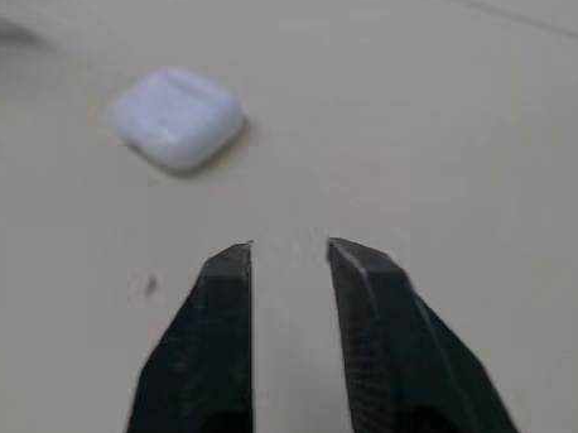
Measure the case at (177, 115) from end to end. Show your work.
Actual size ≈ 4.6 cm
Edge pixels: (140, 152), (213, 80)
Size in the image = √((213 − 140)² + (152 − 80)²) = 103 px
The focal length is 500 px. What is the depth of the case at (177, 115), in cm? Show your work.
Distance = focal length × actual size / size in the image = 500 × 4.6 / 103 = 22.3 cm
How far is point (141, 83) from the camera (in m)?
0.23
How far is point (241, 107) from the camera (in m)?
0.23
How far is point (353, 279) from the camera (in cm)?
7.9
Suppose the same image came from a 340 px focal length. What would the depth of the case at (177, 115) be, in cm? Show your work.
Distance = focal length × actual size / size in the image = 340 × 4.6 / 103 = 15.2 cm
